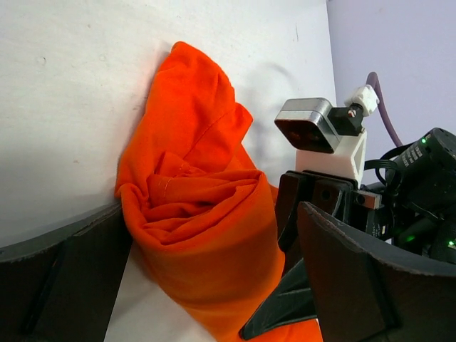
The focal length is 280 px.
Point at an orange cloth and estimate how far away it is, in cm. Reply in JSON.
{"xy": [192, 190], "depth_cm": 14.1}
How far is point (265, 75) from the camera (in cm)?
31.6
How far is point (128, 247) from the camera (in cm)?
13.8
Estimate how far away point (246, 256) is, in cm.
13.6
